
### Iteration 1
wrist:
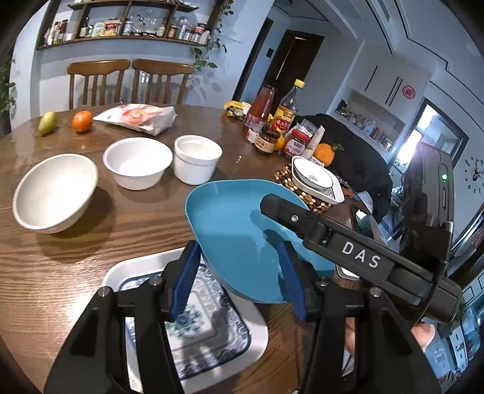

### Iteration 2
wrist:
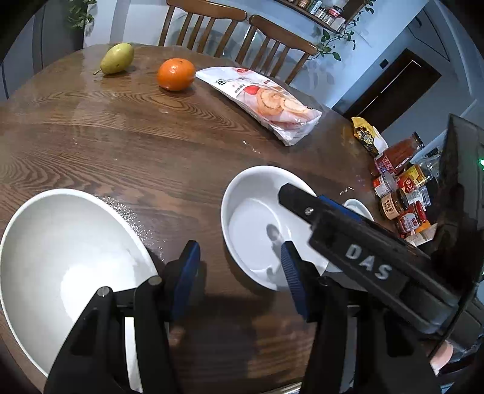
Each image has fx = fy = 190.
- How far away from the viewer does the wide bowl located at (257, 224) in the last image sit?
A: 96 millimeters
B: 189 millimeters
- B
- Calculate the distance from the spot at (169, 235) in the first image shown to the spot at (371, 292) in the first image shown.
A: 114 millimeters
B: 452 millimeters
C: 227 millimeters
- C
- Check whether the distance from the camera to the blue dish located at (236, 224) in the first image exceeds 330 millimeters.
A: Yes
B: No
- B
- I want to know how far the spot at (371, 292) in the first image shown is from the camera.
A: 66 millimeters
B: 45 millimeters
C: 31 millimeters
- A
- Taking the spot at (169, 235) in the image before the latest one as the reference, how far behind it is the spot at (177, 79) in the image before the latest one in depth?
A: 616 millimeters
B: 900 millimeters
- B
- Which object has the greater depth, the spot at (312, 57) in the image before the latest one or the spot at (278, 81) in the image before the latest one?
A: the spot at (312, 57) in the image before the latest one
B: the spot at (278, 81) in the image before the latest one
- B
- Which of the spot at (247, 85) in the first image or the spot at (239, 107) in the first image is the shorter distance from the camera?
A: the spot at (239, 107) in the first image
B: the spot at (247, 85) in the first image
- A
